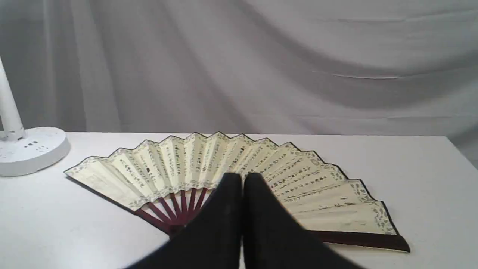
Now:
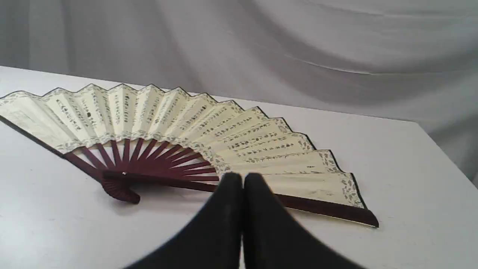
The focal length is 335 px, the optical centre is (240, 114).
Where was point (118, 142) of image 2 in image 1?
[175, 194]
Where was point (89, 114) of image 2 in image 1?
[148, 169]
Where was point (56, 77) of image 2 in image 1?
[116, 136]
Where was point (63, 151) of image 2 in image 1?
[134, 209]
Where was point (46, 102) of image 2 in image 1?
[112, 162]
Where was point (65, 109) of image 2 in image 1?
[128, 168]
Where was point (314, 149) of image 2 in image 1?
[346, 179]
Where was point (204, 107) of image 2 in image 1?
[242, 148]
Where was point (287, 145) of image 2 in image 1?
[321, 178]
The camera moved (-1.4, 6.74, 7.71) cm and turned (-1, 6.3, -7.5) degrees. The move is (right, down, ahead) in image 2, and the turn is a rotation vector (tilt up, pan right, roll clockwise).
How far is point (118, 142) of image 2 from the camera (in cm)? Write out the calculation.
Match in image 1: (175, 194)
Lens distortion: small
Corrected for the turn = (175, 194) rotated by (1, -6.3, 7.5) degrees = (126, 178)
Disparity in y = 178 - 142 = 36 px
Pixels from centre = 178 - 114 = 64 px
Depth = (focal length * move down - pixels from centre * move ahead) / disparity = (335 * 6.74 - 64 * 7.71) / 36 = (2257.9 - 493.44) / 36 = 1764.46 / 36 = 49.0 cm
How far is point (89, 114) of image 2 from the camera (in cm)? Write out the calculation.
Match in image 1: (148, 169)
Lens distortion: small
Corrected for the turn = (148, 169) rotated by (1, -6.3, 7.5) degrees = (101, 150)
Disparity in y = 150 - 114 = 36 px
Pixels from centre = 150 - 114 = 36 px
Depth = (focal length * move down - pixels from centre * move ahead) / disparity = (335 * 6.74 - 36 * 7.71) / 36 = (2257.9 - 277.56) / 36 = 1980.34 / 36 = 55.0 cm
